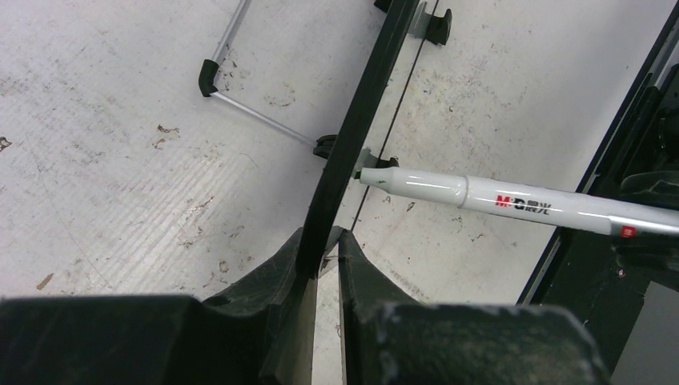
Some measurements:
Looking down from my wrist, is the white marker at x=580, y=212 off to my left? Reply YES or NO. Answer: NO
